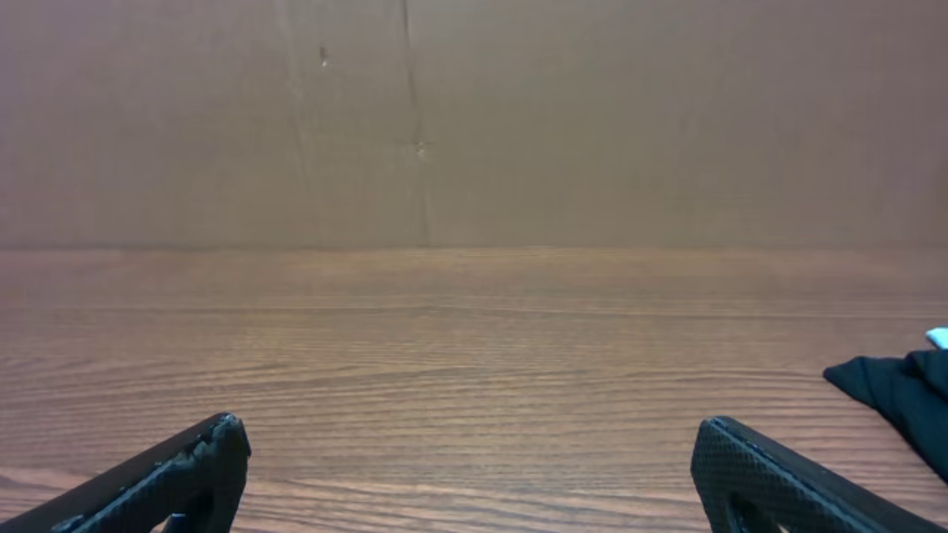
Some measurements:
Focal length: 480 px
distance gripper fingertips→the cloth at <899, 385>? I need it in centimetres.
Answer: roughly 39.3 cm
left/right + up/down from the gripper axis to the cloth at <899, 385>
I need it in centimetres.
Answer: 30.3 cm to the right, then 14.7 cm down
